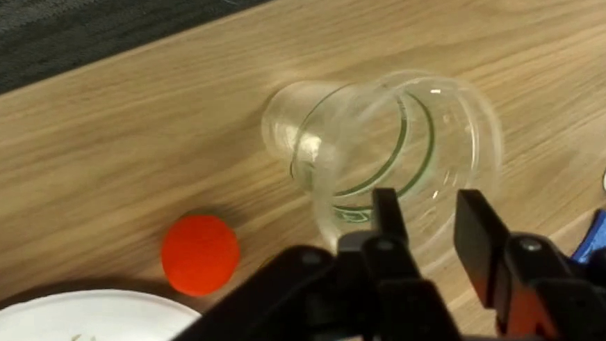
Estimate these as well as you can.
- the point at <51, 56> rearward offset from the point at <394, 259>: 1116 millimetres.
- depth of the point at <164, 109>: 291 millimetres.
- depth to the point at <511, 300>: 123 millimetres.
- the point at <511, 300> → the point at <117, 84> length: 229 millimetres.
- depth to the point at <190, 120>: 299 millimetres.
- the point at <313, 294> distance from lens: 112 millimetres.
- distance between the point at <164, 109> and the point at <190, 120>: 16 millimetres.
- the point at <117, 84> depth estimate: 277 millimetres.
